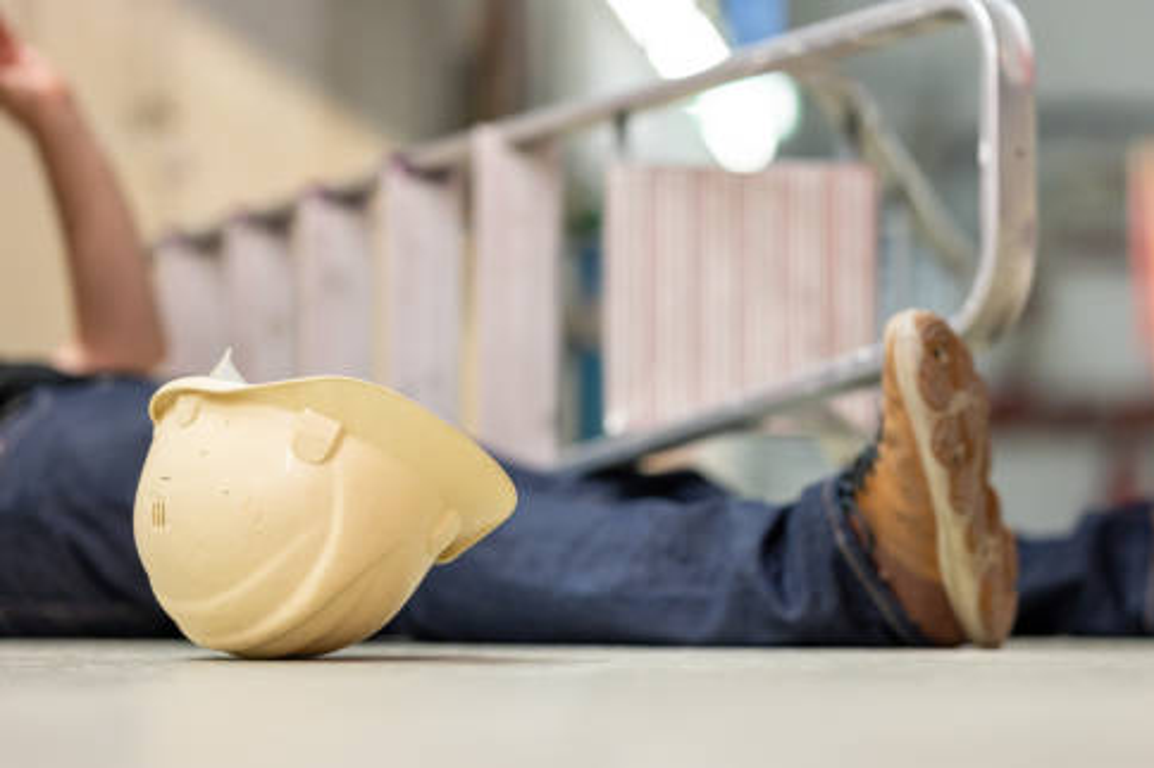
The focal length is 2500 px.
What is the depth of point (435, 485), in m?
1.838
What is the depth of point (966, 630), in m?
2.063
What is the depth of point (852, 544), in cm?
204.8
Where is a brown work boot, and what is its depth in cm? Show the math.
Position in the image: (938, 490)
Edge pixels: (911, 311), (959, 642)
Span in the image = √((959 - 911)² + (642 - 311)²) = 334 px
True span ≈ 26.7 cm
Depth = focal length · true span / span in the image = 2500 · 26.7 / 334 = 199.9 cm
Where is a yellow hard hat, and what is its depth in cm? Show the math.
Position in the image: (301, 506)
Edge pixels: (134, 525), (511, 487)
Span in the image = √((511 - 134)² + (525 - 487)²) = 379 px
True span ≈ 27.2 cm
Depth = focal length · true span / span in the image = 2500 · 27.2 / 379 = 179.4 cm
